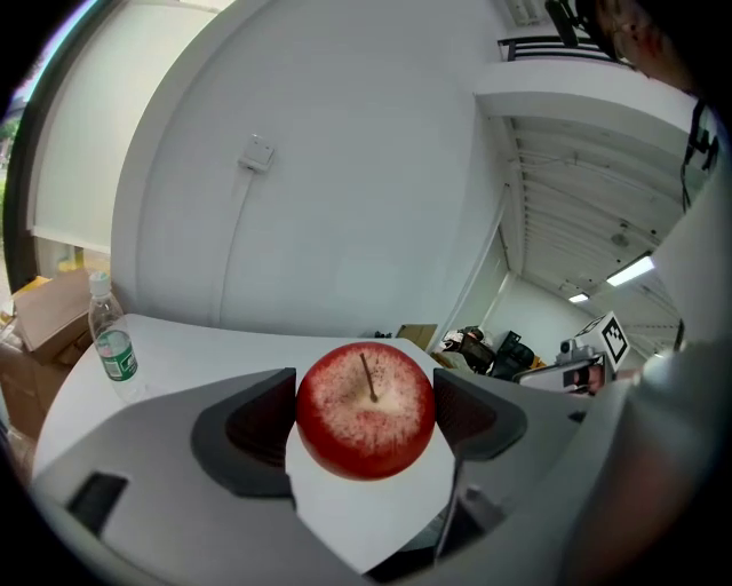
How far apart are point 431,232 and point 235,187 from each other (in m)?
0.934

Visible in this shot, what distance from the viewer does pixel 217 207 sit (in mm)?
341

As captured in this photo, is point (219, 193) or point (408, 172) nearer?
point (219, 193)

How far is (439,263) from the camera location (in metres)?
1.141

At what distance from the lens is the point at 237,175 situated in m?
0.336

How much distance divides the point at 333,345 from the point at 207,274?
467 mm

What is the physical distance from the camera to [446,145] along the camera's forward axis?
0.704 m

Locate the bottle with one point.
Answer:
(113,342)

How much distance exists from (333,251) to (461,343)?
7.125 ft

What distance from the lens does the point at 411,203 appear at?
2.430ft

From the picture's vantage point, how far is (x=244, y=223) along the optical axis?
404 mm

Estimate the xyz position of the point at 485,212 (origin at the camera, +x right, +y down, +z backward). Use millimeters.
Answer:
(1104, -737, -1326)

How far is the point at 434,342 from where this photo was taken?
1.761 meters

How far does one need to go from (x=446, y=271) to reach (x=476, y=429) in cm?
135.2

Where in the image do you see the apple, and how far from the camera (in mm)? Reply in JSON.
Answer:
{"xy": [366, 409], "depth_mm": 85}

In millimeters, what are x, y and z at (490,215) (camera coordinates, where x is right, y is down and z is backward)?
(1252, -770, -1440)

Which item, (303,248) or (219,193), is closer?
(219,193)

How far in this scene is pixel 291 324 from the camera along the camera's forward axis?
637 mm
